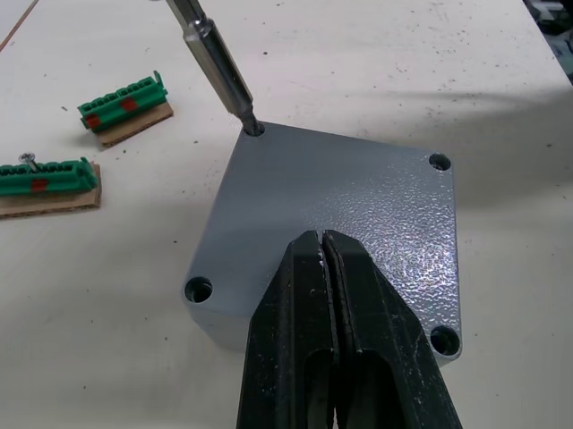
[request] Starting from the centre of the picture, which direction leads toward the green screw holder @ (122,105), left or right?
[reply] left
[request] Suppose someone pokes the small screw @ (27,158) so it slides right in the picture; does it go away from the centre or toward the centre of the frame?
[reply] toward the centre
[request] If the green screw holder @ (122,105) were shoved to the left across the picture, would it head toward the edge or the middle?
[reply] the edge
